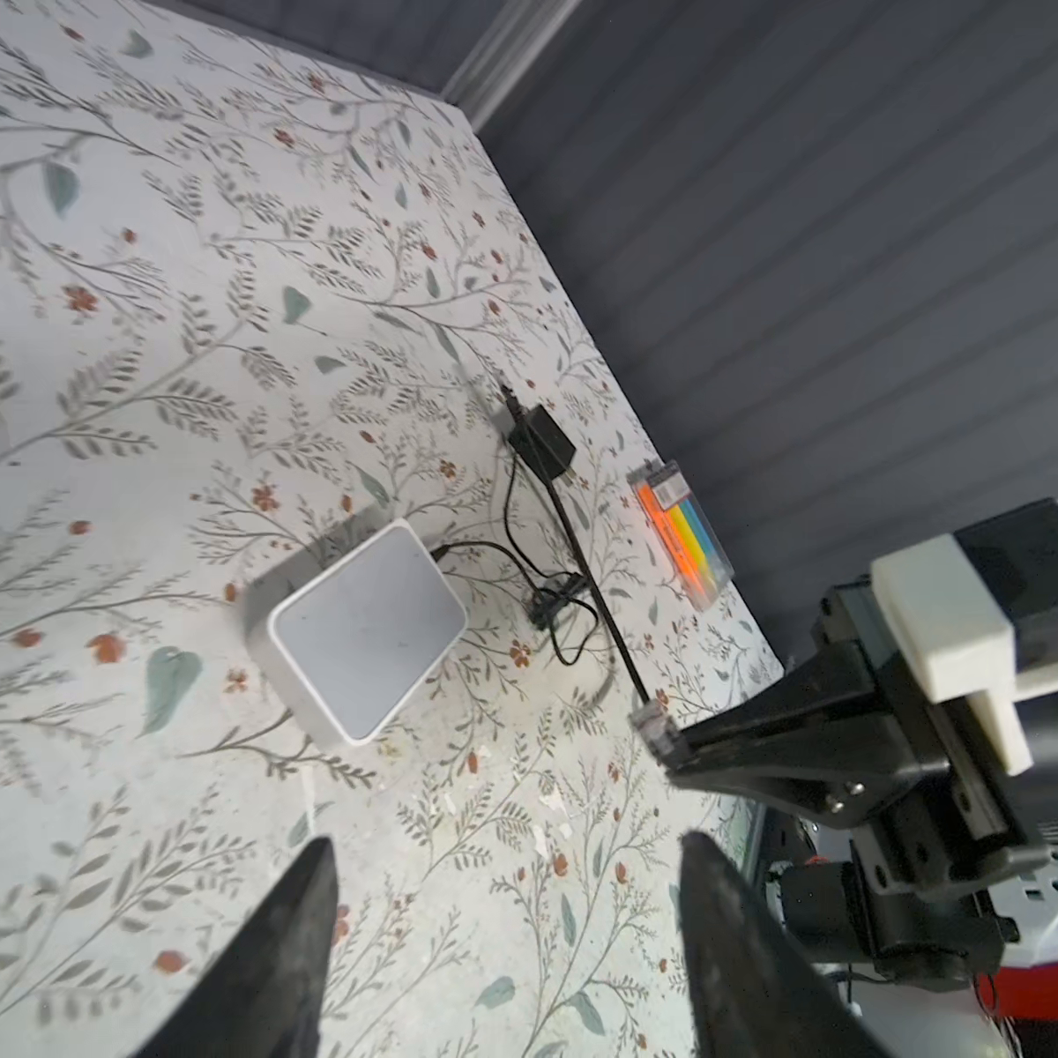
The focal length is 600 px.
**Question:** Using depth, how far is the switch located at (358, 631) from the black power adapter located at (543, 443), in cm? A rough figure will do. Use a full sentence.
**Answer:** The Euclidean distance from the switch located at (358, 631) to the black power adapter located at (543, 443) measures 23 centimeters.

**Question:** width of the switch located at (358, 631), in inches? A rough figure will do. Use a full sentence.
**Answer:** The physical width of the switch located at (358, 631) comes out to 3 inches.

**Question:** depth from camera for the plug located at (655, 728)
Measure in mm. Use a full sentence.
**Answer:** Seen from the camera, the plug located at (655, 728) lies at a depth of 208 millimeters.

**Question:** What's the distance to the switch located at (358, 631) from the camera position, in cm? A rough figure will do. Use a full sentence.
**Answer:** Along the camera's viewing axis, the switch located at (358, 631) is 28 centimeters out.

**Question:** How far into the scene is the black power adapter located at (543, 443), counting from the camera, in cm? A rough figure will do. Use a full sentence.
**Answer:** The black power adapter located at (543, 443) sits 46 centimeters from the camera.

